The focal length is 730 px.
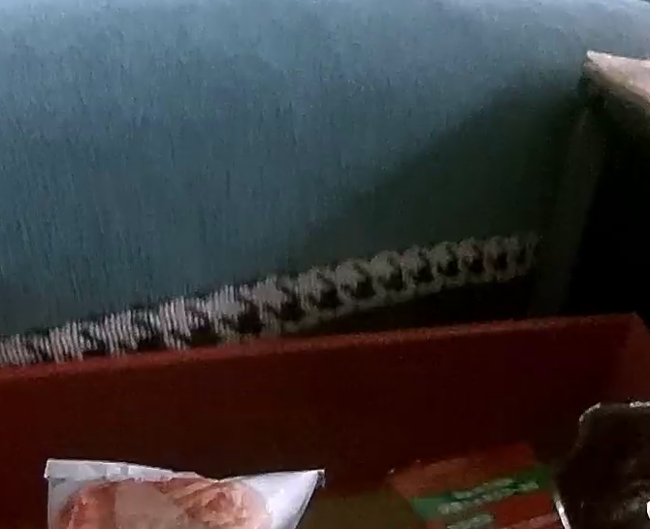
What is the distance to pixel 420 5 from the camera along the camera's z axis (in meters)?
0.309

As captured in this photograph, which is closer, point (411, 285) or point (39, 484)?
point (39, 484)

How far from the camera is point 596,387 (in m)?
0.286

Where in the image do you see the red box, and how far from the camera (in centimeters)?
[244, 383], 23.4 centimeters

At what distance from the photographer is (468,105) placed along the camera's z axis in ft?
0.960

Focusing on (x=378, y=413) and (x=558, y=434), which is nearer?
(x=378, y=413)

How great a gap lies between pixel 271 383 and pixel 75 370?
0.064 meters

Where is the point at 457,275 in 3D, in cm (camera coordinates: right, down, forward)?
(5.9, 0.3, 31.8)

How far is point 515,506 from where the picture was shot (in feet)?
0.761

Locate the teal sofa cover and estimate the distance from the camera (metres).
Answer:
(196,131), 0.233 metres

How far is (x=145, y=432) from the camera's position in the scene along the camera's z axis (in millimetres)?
230

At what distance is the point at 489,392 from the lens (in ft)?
0.882

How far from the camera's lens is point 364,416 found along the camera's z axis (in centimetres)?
25.5

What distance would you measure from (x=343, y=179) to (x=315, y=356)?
0.223 feet

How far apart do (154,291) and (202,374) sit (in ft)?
0.102

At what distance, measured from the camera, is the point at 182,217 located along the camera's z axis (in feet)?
0.764

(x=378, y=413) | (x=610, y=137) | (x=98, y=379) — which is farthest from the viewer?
(x=610, y=137)

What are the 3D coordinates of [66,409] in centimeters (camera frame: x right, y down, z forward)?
(-8.3, 4.6, 21.8)

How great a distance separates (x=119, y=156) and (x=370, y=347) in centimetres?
10.3
